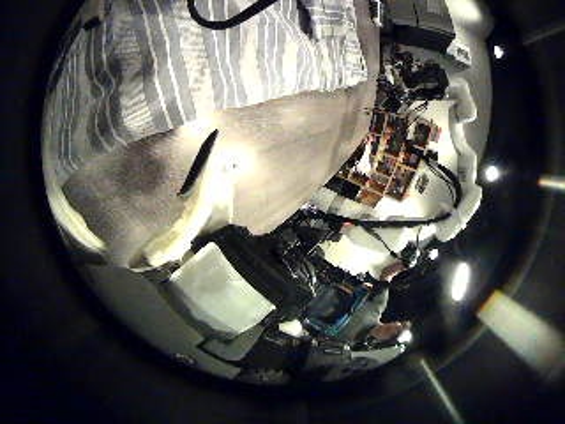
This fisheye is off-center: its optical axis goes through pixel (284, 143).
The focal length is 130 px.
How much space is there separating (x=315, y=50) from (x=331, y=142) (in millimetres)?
257

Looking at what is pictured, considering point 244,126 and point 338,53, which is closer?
point 244,126

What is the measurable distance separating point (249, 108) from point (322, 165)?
29.1 cm

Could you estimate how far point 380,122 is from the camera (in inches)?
82.11

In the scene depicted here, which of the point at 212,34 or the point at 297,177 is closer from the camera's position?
the point at 212,34

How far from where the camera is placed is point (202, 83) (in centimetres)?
10.5

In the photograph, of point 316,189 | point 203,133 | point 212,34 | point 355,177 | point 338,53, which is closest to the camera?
point 212,34

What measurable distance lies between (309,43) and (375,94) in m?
0.78

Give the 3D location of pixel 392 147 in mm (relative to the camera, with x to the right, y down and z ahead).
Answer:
(1923, 81, 1962)

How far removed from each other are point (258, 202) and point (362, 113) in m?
0.60

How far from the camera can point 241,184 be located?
0.19 meters

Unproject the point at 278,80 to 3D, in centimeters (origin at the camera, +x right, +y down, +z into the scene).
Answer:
(-0.9, -8.4, 16.9)

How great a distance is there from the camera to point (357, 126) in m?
0.56

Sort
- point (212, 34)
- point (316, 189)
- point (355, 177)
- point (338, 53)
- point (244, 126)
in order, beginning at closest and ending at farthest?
point (212, 34), point (244, 126), point (338, 53), point (316, 189), point (355, 177)

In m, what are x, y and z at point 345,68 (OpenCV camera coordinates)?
(0.146, -0.181, 0.279)

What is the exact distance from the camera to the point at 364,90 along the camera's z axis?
1.675 feet

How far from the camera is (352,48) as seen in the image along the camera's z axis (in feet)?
0.88

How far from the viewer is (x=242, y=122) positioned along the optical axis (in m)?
0.17

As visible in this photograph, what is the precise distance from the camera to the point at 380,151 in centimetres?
196.9

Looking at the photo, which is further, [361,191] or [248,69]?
[361,191]

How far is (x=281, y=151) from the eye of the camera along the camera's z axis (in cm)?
23.8

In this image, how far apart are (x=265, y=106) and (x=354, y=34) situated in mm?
317

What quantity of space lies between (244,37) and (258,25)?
26 millimetres
